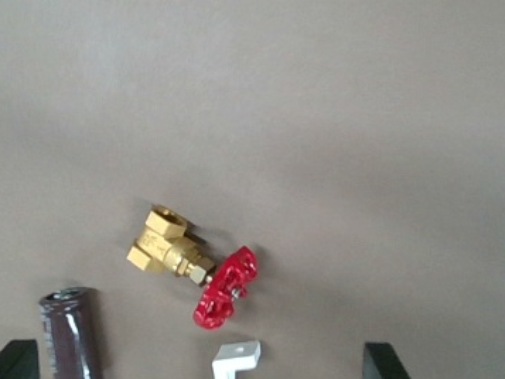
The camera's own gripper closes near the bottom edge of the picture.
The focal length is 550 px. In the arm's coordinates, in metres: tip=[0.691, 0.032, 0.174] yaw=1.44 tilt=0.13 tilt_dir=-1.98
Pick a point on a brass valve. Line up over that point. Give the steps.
Brass valve: pixel (190, 266)
Where the gripper would land: (250, 259)
Error right in the picture ≈ -0.036 m
Error up in the picture ≈ -0.005 m
Picture right, in the arm's axes = (cos(yaw), sin(yaw)) = (cos(1.44), sin(1.44)) = (0.130, 0.991)
Picture up, in the arm's axes = (-sin(yaw), cos(yaw)) = (-0.991, 0.130)
Move = error right × picture right + error up × picture up = -0.036 × (0.130, 0.991) + (-0.005) × (-0.991, 0.130) = (0.000, -0.036) m
Goal = tip + move = (0.691, 0.032) + (0.000, -0.036) = (0.691, -0.004) m
Length of the move = √(0.000² + (-0.036)²) = 0.036 m
Lined up already (within 0.02 m)? 0.036 ≥ 0.02, so no
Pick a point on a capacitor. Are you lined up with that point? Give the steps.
Capacitor: pixel (71, 341)
Where the gripper would land: (250, 259)
Error right in the picture ≈ -0.111 m
Error up in the picture ≈ -0.053 m
Picture right, in the arm's axes = (cos(yaw), sin(yaw)) = (cos(1.44), sin(1.44)) = (0.130, 0.991)
Picture up, in the arm's axes = (-sin(yaw), cos(yaw)) = (-0.991, 0.130)
Move = error right × picture right + error up × picture up = -0.111 × (0.130, 0.991) + (-0.053) × (-0.991, 0.130) = (0.038, -0.117) m
Goal = tip + move = (0.691, 0.032) + (0.038, -0.117) = (0.729, -0.085) m
Length of the move = √(0.038² + (-0.117)²) = 0.123 m
Lined up (within 0.02 m)? 0.123 ≥ 0.02, so no
